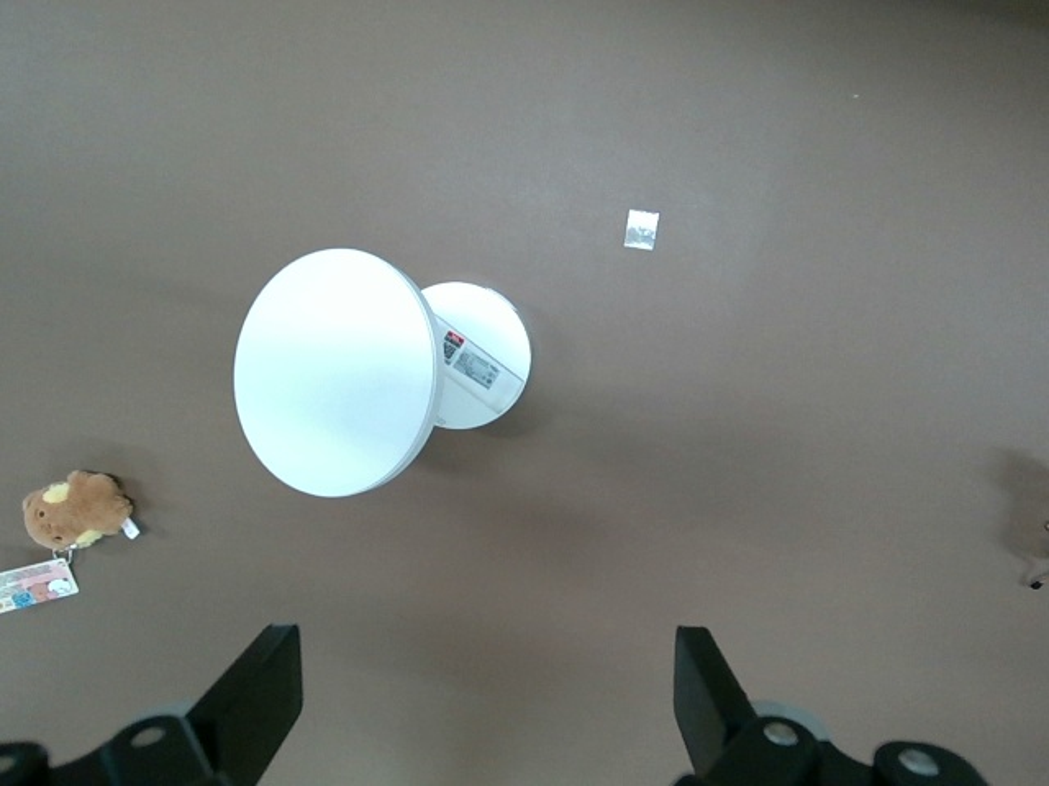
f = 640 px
Would it be false to say the disc is to the right of the brown tagged plush from the camera's view?
=> No.
Suppose the picture is reflected across a vertical line. Would the disc then sit to the right or left of the brown tagged plush?
=> Left.
